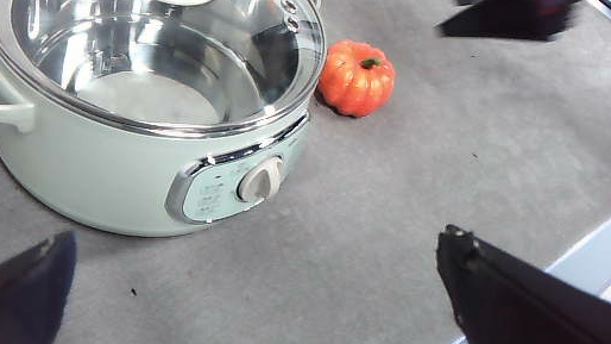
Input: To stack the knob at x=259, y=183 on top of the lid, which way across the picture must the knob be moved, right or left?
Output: left
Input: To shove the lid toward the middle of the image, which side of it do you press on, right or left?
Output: left
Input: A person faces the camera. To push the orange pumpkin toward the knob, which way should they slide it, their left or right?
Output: right
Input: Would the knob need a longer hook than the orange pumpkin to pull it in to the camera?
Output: no
